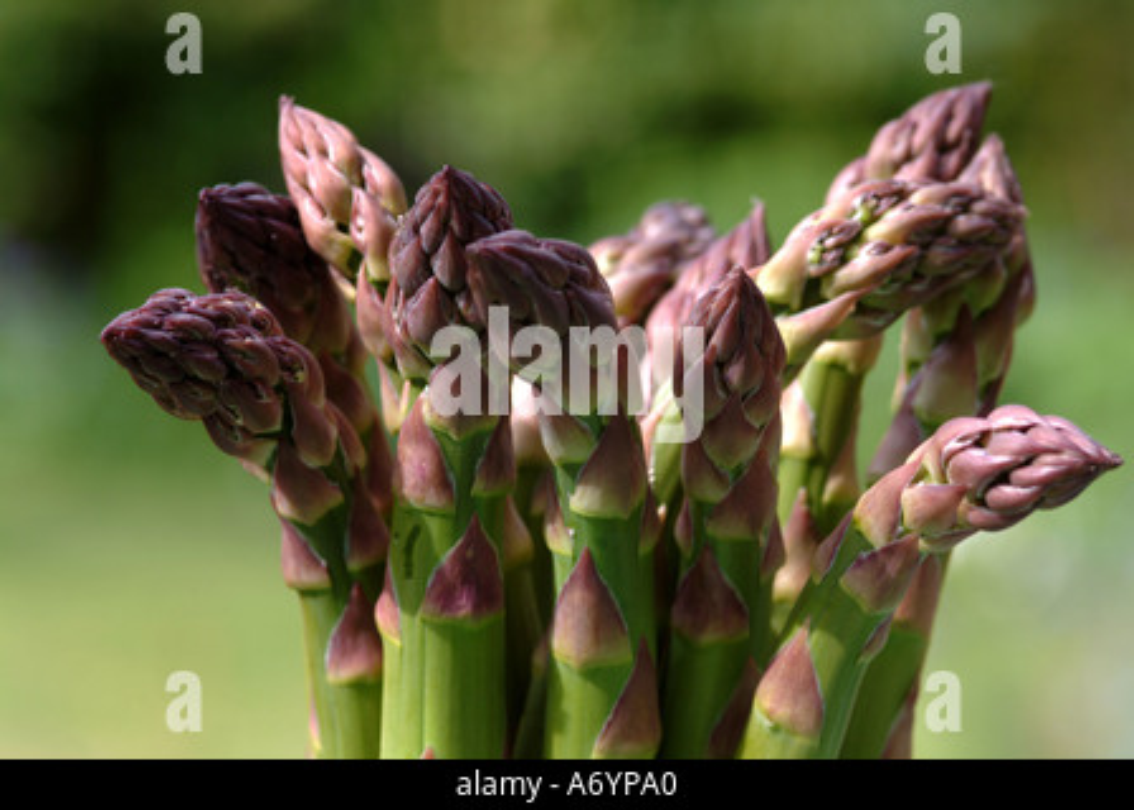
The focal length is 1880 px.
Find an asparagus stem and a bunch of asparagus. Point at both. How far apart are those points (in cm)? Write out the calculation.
Asparagus stem: at (894, 553), depth ≈ 24.5 cm
Bunch of asparagus: at (611, 441), depth ≈ 24.4 cm
Offset in the image plane ≈ 4.0 cm
Depth offset = 24.5 - 24.4 = 0.1 cm
Distance = sqrt(offset in the image plane^2 + depth offset^2) = sqrt(4.0^2 + 0.1^2) = 4.0 cm
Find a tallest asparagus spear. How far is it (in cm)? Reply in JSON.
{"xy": [446, 492], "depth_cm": 25.1}
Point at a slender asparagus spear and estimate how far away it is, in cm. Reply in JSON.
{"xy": [925, 403], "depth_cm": 27.9}
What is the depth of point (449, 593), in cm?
25.2
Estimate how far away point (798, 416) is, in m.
0.28
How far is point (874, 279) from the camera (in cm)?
26.5
